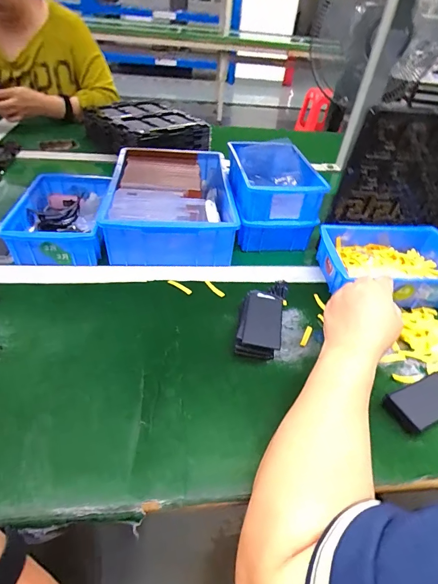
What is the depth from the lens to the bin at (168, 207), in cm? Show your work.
Edge pixels: (98, 216), (238, 216)
Physical size across the view ~ 25.8 cm
Size in pixels = 238 - 98 = 140 px
Focal length ~ 340 px
Distance = focal length * physical size / size in pixels = 340 * 25.8 / 140 = 62.7 cm
